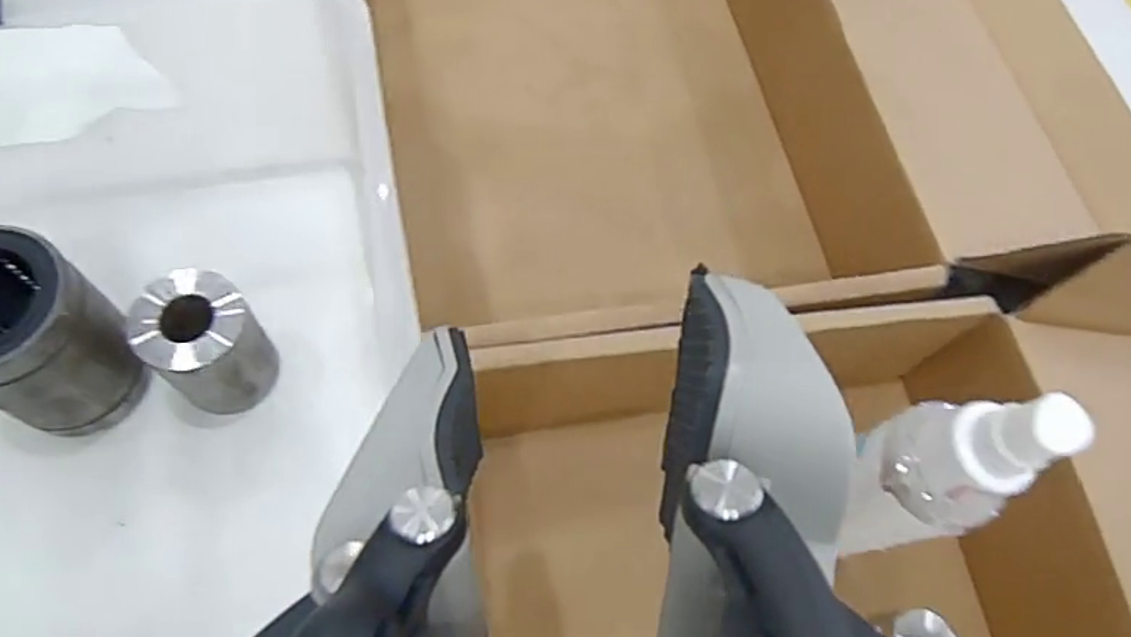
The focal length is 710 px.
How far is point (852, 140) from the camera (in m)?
0.326
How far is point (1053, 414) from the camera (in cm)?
17.2
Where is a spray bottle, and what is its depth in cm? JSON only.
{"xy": [974, 459], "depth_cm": 19.0}
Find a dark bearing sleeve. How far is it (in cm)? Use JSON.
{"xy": [22, 352], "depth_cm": 20.9}
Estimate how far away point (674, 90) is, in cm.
38.0
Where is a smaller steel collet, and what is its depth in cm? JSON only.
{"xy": [203, 344], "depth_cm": 23.8}
